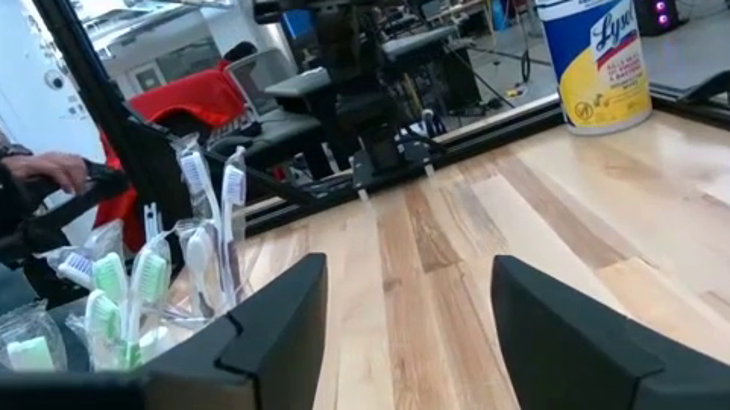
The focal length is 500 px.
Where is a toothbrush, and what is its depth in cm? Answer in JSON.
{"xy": [111, 281], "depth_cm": 29.8}
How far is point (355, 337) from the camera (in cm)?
43.3
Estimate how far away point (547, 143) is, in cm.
69.4
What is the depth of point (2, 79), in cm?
391.8
